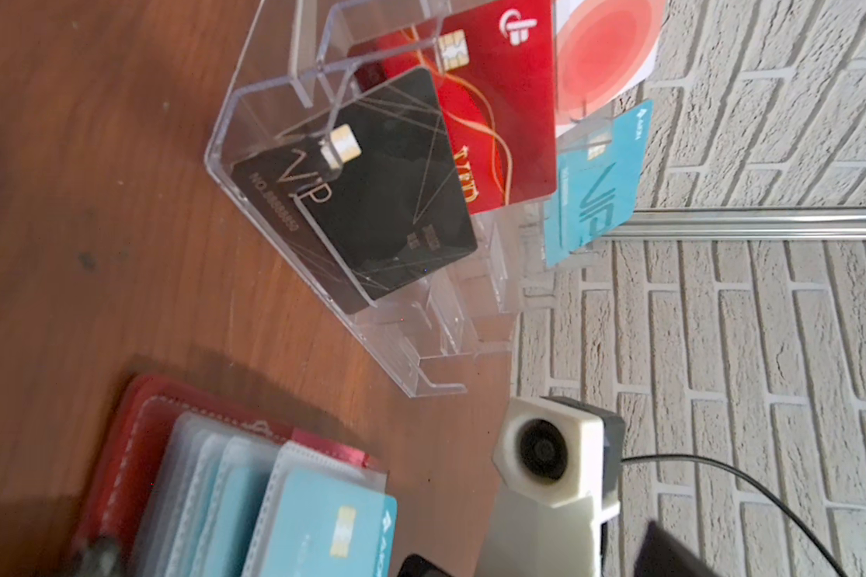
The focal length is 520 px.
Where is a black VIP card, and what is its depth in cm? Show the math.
Position in the image: (391, 215)
Edges: (286, 241), (452, 155)
Size in the image = √((452 − 286)² + (241 − 155)²) = 187 px
True size ≈ 5.4 cm
Depth = focal length × true size / size in the image = 520 × 5.4 / 187 = 15.0 cm
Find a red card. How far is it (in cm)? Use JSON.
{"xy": [490, 60], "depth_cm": 14.7}
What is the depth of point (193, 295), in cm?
12.2
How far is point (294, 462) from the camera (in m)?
0.110
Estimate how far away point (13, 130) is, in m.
0.083
